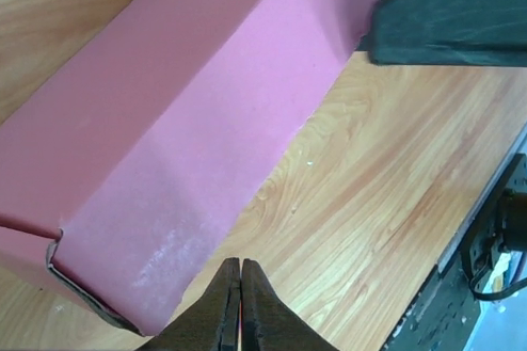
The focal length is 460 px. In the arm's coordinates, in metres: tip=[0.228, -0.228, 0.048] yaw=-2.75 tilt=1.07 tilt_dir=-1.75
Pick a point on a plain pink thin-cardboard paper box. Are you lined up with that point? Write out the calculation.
Plain pink thin-cardboard paper box: pixel (95, 198)
Spot straight below the gripper: (158, 252)
Gap right in the image ≈ -0.059 m
Gap up in the image ≈ 0.024 m
Image right, in the arm's axes = (cos(yaw), sin(yaw)) = (cos(-2.75), sin(-2.75)) = (-0.924, -0.382)
Image up, in the arm's axes = (-sin(yaw), cos(yaw)) = (0.382, -0.924)
Move = gap right × image right + gap up × image up = -0.059 × (-0.924, -0.382) + 0.024 × (0.382, -0.924) = (0.064, 0.000) m
Goal = tip + move = (0.228, -0.228) + (0.064, 0.000) = (0.292, -0.228) m
Distance to move = √(0.064² + 0.000²) = 0.064 m
Lined up (within 0.02 m)? 0.064 ≥ 0.02, so no
